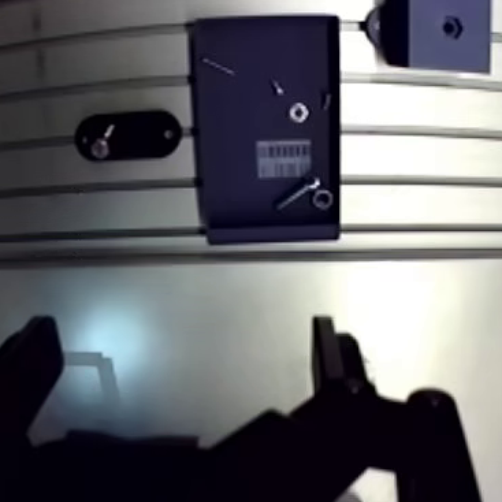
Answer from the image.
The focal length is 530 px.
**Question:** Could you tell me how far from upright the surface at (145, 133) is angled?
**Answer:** 69°

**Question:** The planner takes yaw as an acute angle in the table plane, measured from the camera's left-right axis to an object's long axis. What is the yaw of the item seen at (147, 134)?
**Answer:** 2°

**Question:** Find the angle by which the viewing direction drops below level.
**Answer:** 71°

